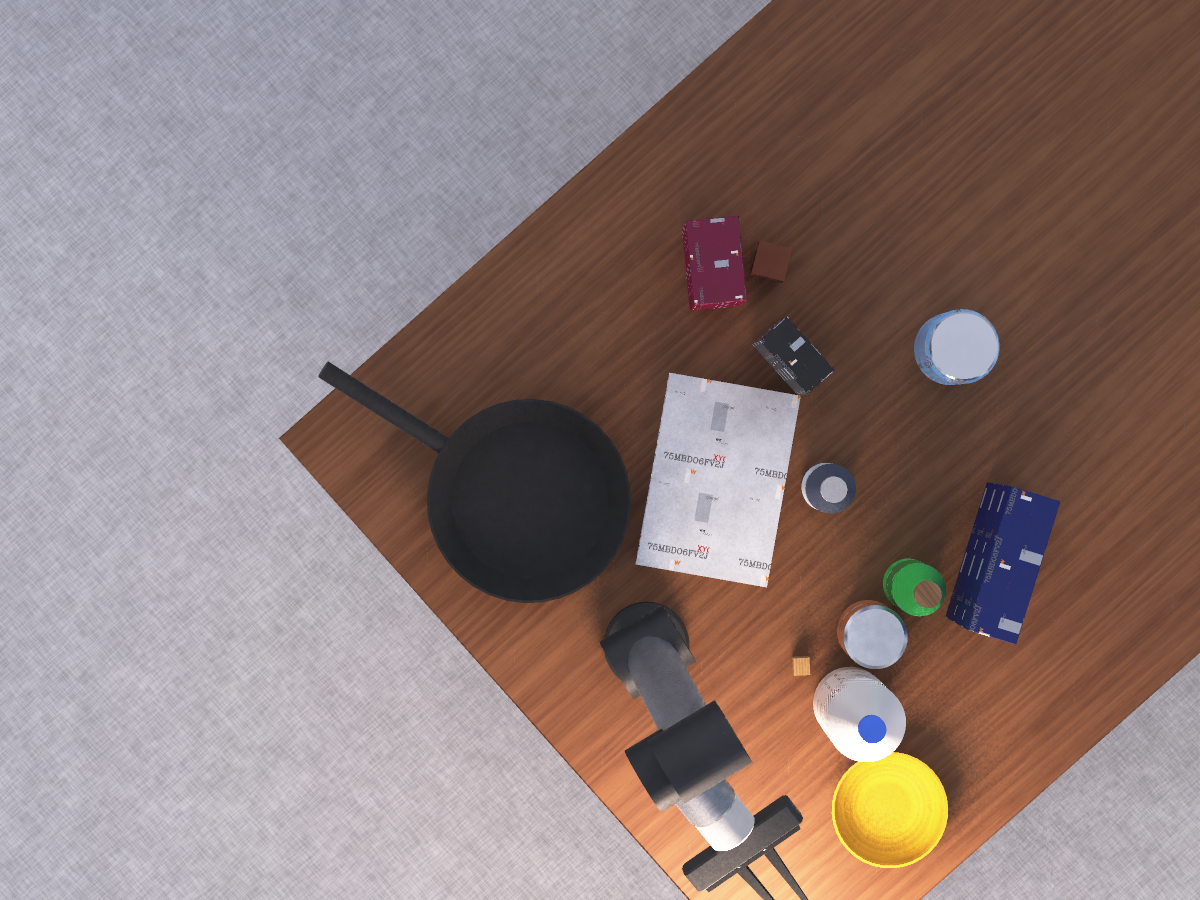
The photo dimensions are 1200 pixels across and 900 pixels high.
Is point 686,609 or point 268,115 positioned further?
point 268,115

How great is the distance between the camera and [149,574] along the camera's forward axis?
4.388 metres

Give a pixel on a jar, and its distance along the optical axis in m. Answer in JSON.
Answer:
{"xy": [956, 347], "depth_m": 3.574}

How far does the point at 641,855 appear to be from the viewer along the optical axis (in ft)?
14.408

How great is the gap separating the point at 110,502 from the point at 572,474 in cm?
93.2

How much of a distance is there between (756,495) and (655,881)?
888 millimetres

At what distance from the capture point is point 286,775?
4.391 metres

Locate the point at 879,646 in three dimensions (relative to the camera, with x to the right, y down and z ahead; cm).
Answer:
(32.2, 22.7, 361.8)

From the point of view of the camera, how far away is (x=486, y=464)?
12.210 feet

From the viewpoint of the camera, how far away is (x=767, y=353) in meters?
3.602

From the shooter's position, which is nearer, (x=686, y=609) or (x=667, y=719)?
(x=667, y=719)

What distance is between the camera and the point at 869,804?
372.6 centimetres

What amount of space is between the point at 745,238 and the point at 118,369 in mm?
1083

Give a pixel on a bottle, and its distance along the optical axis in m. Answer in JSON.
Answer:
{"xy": [914, 587], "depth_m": 3.521}

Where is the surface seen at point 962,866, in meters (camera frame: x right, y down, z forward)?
(0.507, 0.583, 4.392)

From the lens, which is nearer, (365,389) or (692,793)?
(692,793)

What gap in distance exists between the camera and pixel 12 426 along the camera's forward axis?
4.386 meters

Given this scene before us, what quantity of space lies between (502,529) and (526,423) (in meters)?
0.129

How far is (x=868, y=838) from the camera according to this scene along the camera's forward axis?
3721 mm
